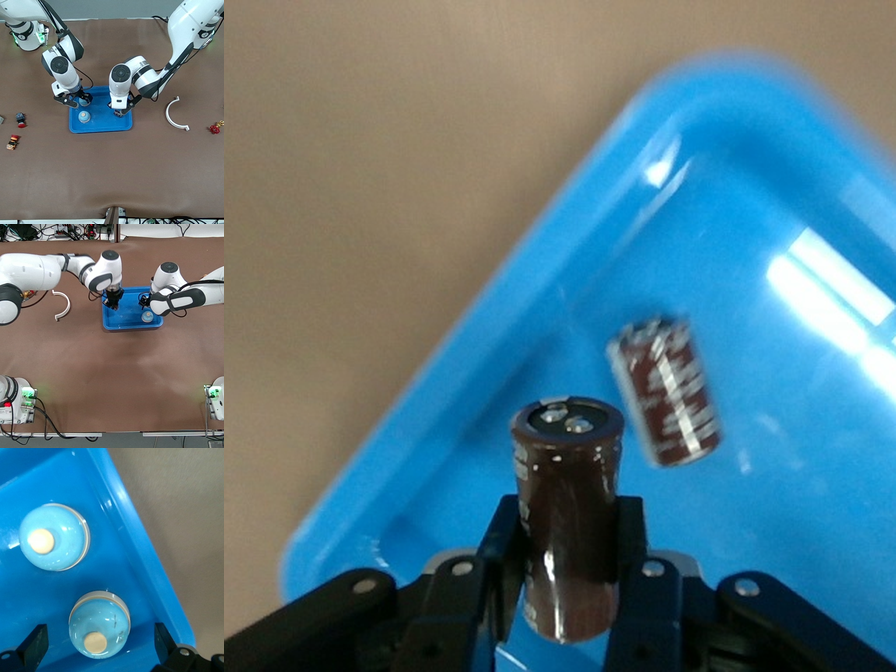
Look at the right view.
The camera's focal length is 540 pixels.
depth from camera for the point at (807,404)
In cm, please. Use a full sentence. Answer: The distance from the camera to the point at (807,404) is 19.7 cm.
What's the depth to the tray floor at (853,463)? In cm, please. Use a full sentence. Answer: Looking through the camera, the tray floor at (853,463) is about 20.0 cm away.
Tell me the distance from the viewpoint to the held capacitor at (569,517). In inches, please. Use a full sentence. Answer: Relative to the camera, the held capacitor at (569,517) sits at a depth of 5.1 in.
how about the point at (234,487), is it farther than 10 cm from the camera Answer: Yes
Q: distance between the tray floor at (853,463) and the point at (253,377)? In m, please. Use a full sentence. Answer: Going straight from the tray floor at (853,463) to the point at (253,377) covers 0.241 m.
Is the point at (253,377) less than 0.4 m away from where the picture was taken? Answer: Yes
